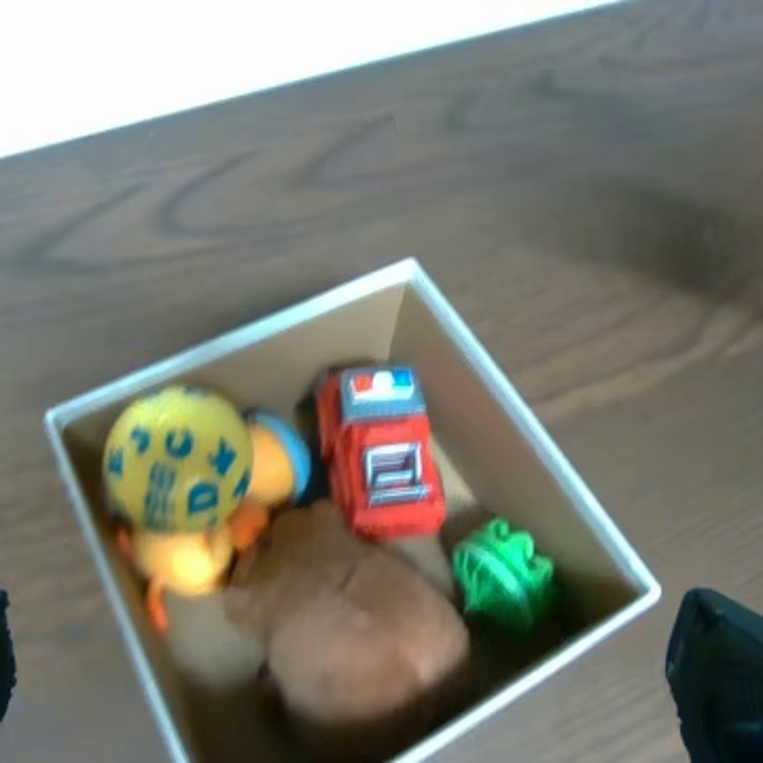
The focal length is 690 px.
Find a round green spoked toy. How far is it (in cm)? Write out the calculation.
Position in the image: (503, 571)
Opposite edges: (468, 539), (539, 623)
Apparent size = √((539 - 468)² + (623 - 539)²) = 110 px
Actual size ≈ 5.0 cm
Distance = focal length · actual size / apparent size = 690 · 5.0 / 110 = 31.4 cm
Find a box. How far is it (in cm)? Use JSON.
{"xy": [384, 318], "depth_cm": 35.8}
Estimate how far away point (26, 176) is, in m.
0.486
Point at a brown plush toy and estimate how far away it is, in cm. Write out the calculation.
Position in the image: (352, 622)
Opposite edges: (280, 695), (410, 565)
Apparent size = √((410 - 280)² + (695 - 565)²) = 184 px
Actual size ≈ 7.4 cm
Distance = focal length · actual size / apparent size = 690 · 7.4 / 184 = 27.8 cm
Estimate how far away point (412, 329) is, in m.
0.354
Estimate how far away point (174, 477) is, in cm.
27.2
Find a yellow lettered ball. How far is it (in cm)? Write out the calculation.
Position in the image: (179, 446)
Opposite edges: (104, 457), (251, 457)
Apparent size = 251 - 104 = 147 px
Actual size ≈ 5.9 cm
Distance = focal length · actual size / apparent size = 690 · 5.9 / 147 = 27.7 cm
